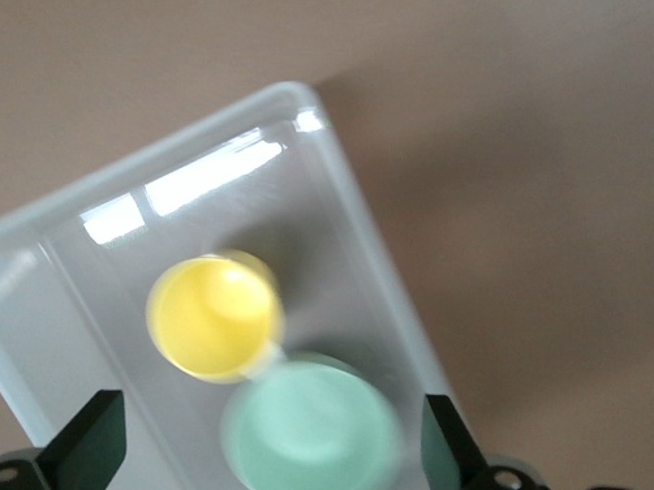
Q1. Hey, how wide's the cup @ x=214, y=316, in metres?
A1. That'd be about 0.084 m.

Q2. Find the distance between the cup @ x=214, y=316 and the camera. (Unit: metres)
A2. The depth is 0.359 m.

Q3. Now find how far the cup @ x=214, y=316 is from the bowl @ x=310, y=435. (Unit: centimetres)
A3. My estimate is 14.2 cm.

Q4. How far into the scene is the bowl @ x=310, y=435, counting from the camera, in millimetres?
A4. 418 mm, roughly.

